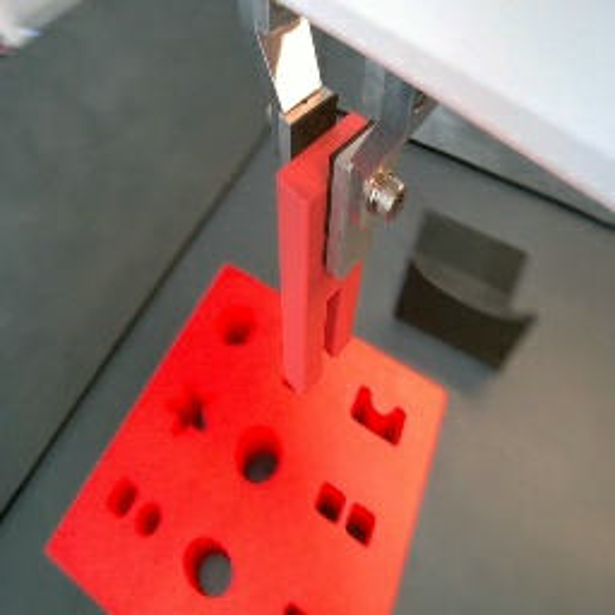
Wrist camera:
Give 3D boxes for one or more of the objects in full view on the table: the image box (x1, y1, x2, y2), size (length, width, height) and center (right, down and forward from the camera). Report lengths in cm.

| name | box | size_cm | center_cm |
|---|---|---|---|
| black curved block | [396, 211, 536, 368] | [11.3, 10.4, 6.3] | [16.8, -2.3, 40.4] |

